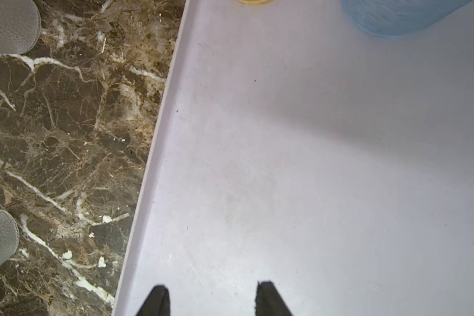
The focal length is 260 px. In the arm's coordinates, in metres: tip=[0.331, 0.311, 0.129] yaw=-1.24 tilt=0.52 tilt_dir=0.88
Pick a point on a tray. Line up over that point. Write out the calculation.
Tray: pixel (370, 172)
Going straight down, the gripper lands at: (252, 214)
Offset right in the picture ≈ 0.081 m
Offset up in the picture ≈ 0.032 m
Picture right, in the arm's axes = (cos(yaw), sin(yaw)) = (cos(-1.24), sin(-1.24)) = (0.325, -0.946)
Picture up, in the arm's axes = (-sin(yaw), cos(yaw)) = (0.946, 0.325)
Move = offset right × picture right + offset up × picture up = 0.081 × (0.325, -0.946) + 0.032 × (0.946, 0.325) = (0.057, -0.066) m
New position = tip + move = (0.331, 0.311) + (0.057, -0.066) = (0.388, 0.245) m
Length of the move = √(0.057² + (-0.066)²) = 0.087 m
Already lined up (within 0.02 m)? 0.087 ≥ 0.02, so no
